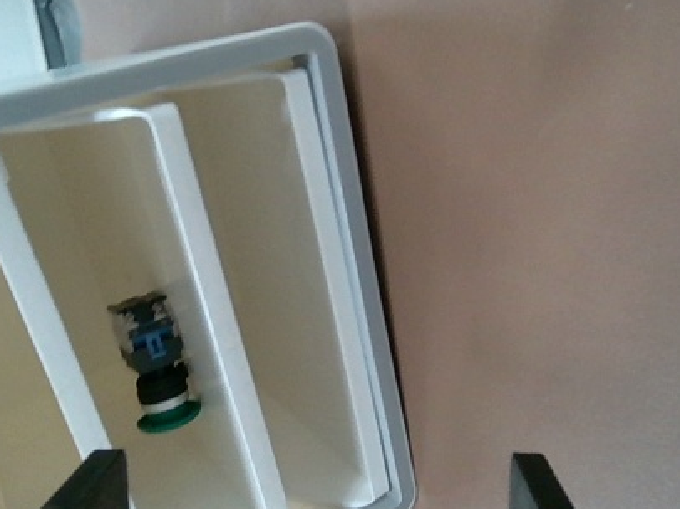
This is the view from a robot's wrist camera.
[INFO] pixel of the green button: (161, 367)
